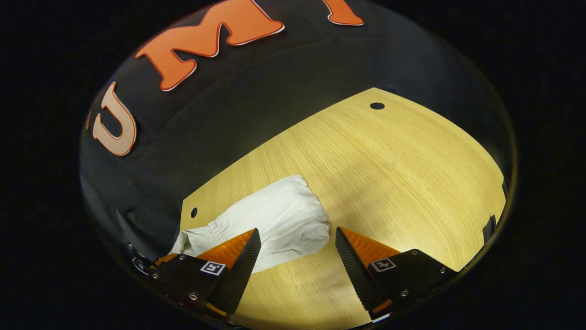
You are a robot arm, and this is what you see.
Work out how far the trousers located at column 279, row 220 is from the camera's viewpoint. 29.8 cm
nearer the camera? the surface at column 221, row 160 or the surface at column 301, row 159 the surface at column 301, row 159
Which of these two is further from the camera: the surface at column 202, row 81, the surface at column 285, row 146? the surface at column 285, row 146
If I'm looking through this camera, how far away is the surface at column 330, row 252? 24.0 cm
